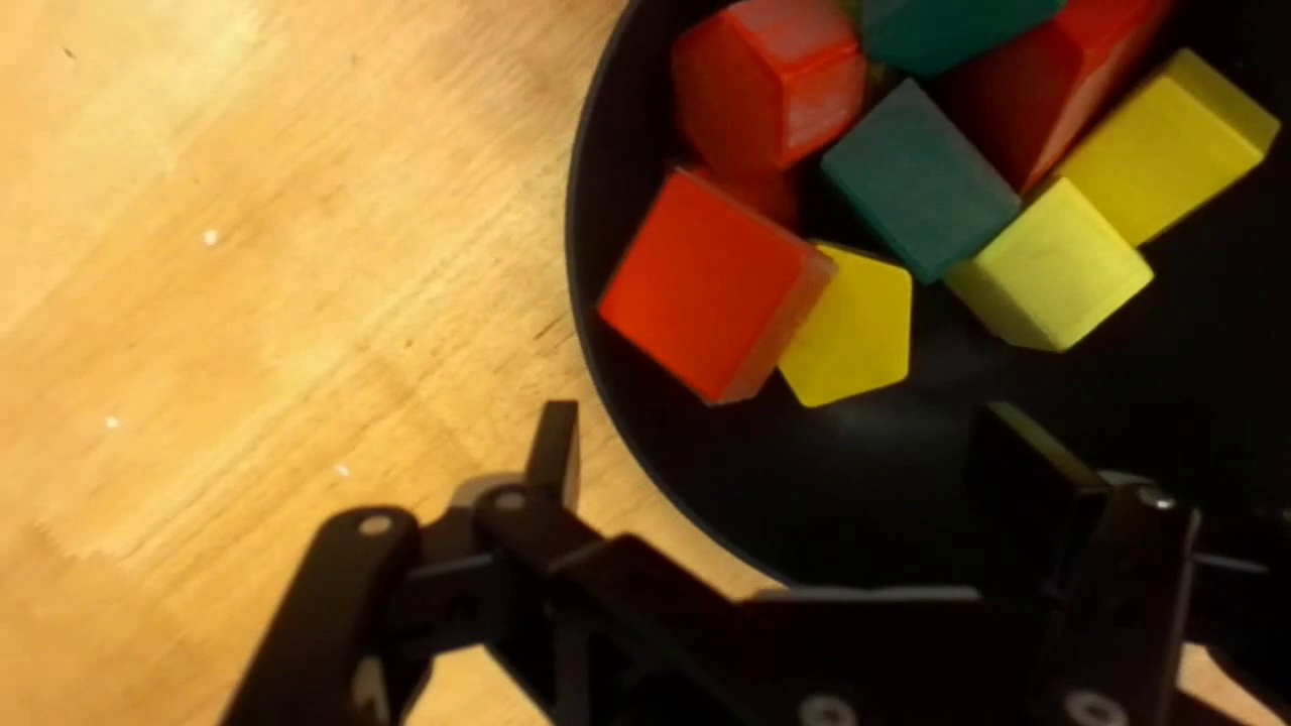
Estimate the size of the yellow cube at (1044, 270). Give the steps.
True size ≈ 3.3 cm
Edge pixels: (1007, 227), (1094, 328)
Size in pixels = √((1094 - 1007)² + (328 - 227)²) = 133 px
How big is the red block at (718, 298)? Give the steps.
True size ≈ 4.1 cm
Edge pixels: (632, 245), (788, 341)
Size in pixels = √((788 - 632)² + (341 - 245)²) = 183 px
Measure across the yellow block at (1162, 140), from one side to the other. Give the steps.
True size ≈ 2.8 cm
Edge pixels: (1125, 103), (1214, 194)
Size in pixels = √((1214 - 1125)² + (194 - 103)²) = 127 px
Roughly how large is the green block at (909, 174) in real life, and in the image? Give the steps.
True size ≈ 4.0 cm
Edge pixels: (861, 121), (979, 250)
Size in pixels = √((979 - 861)² + (250 - 121)²) = 175 px
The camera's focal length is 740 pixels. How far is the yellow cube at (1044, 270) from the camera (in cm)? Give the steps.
Distance from the camera = focal length × true size / size in pixels = 740 × 3.3 / 133 = 18.4 cm
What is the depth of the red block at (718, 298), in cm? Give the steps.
Distance from the camera = focal length × true size / size in pixels = 740 × 4.1 / 183 = 16.6 cm
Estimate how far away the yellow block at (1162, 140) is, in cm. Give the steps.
Distance from the camera = focal length × true size / size in pixels = 740 × 2.8 / 127 = 16.3 cm
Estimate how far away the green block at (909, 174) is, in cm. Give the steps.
Distance from the camera = focal length × true size / size in pixels = 740 × 4.0 / 175 = 16.9 cm
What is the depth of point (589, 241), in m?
0.166
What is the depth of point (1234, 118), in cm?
15.8
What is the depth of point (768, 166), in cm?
16.5
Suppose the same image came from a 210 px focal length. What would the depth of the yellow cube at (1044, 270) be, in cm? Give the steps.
Distance from the camera = focal length × true size / size in pixels = 210 × 3.3 / 133 = 5.2 cm
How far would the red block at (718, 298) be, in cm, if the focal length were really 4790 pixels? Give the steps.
Distance from the camera = focal length × true size / size in pixels = 4790 × 4.1 / 183 = 107.3 cm
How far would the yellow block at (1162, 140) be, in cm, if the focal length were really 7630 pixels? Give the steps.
Distance from the camera = focal length × true size / size in pixels = 7630 × 2.8 / 127 = 168.2 cm
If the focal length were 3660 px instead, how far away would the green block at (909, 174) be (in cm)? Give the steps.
Distance from the camera = focal length × true size / size in pixels = 3660 × 4.0 / 175 = 83.7 cm
